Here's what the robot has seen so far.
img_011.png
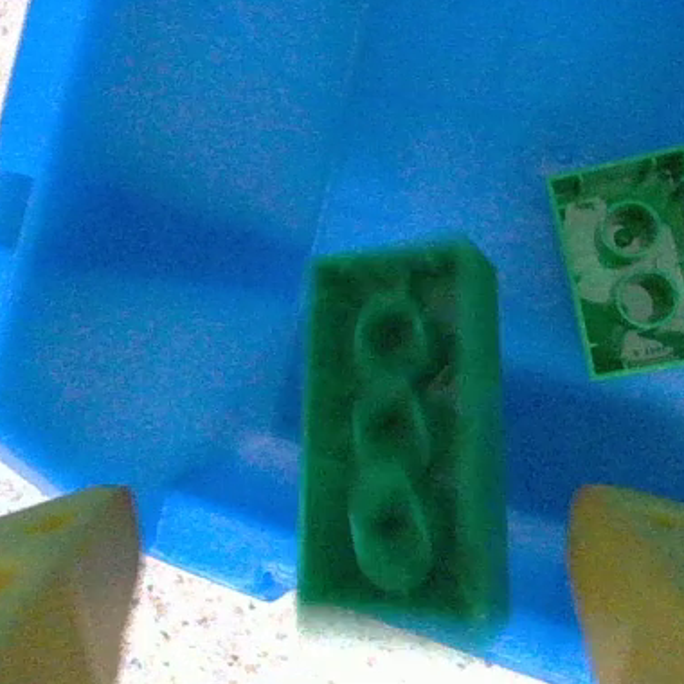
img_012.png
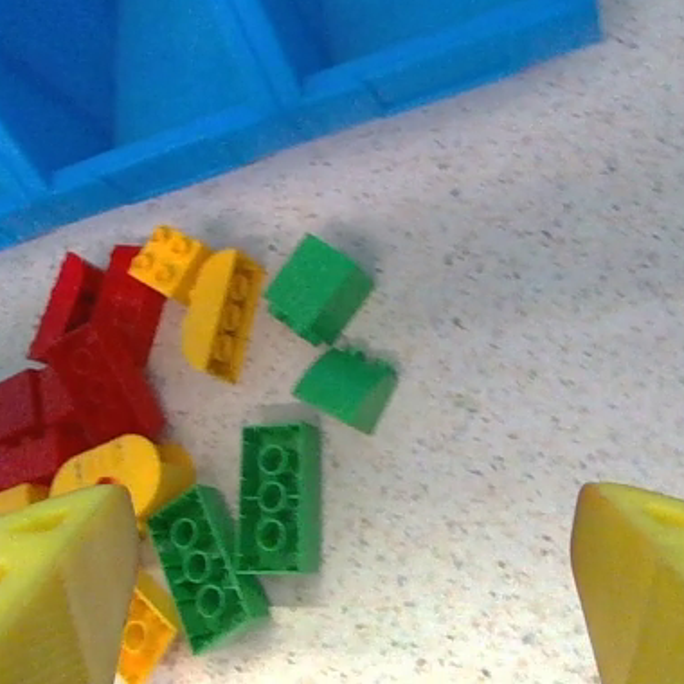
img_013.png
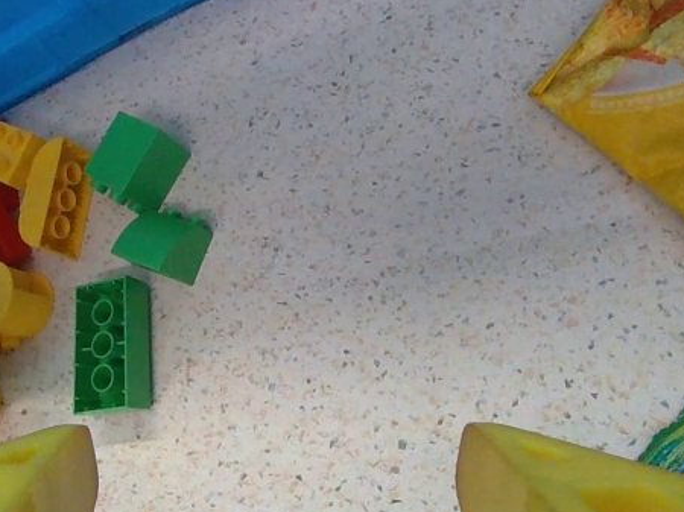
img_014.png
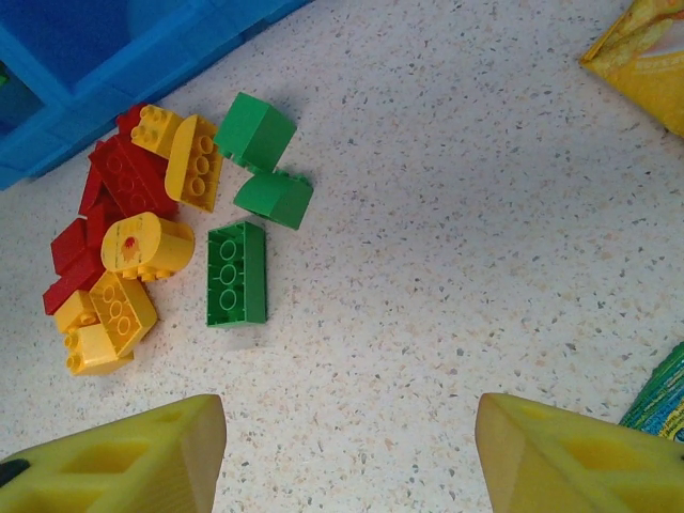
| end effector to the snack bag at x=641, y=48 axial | 0.138 m |
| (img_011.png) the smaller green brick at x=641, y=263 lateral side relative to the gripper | Right |
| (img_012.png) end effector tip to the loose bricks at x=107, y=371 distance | 0.286 m |
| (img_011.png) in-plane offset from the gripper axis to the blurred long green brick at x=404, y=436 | Right by 0.007 m and up by 0.006 m |
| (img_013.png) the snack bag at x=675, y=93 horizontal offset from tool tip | Right by 0.146 m |
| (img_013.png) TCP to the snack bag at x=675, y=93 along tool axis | 0.147 m |
